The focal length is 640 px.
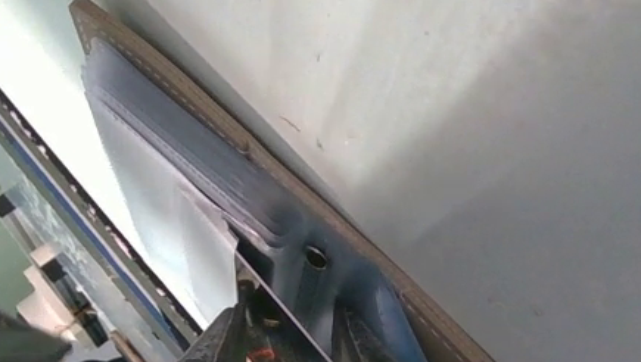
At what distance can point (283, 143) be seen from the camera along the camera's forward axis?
126mm

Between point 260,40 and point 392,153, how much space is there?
0.031 metres

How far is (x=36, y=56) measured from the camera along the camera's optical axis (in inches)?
9.76

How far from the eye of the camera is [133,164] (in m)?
0.152

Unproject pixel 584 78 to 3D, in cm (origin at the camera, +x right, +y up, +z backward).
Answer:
(2.6, 1.0, -6.6)

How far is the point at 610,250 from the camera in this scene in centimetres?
7.6

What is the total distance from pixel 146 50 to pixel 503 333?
3.63 inches

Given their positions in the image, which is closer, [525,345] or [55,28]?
[525,345]

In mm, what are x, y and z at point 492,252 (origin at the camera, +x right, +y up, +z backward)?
(25, -11, -94)

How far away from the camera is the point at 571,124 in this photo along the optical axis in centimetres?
7.0

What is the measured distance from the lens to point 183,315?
34.1 centimetres

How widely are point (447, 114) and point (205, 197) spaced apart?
0.063 m

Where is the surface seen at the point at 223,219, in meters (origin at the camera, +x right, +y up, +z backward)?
(-0.020, -0.008, -0.131)

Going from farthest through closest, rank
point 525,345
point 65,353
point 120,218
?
1. point 120,218
2. point 65,353
3. point 525,345

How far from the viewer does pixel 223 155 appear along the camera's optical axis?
0.425 ft

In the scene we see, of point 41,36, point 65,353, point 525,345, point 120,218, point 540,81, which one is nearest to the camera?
point 540,81

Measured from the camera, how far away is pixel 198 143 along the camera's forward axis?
0.429 ft

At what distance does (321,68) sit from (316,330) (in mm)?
64

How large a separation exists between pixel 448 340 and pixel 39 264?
92.3 cm

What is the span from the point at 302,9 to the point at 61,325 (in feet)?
3.584

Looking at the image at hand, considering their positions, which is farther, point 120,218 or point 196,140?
point 120,218

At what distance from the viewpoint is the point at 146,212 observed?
0.173 meters
